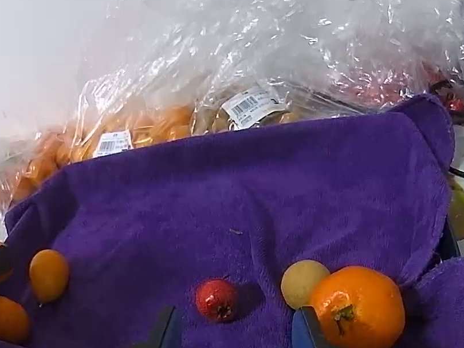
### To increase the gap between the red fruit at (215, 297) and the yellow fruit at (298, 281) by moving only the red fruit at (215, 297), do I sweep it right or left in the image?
Left.

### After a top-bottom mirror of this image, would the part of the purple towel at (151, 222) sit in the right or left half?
Left.

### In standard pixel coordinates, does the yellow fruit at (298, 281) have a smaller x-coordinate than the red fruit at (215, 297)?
No.

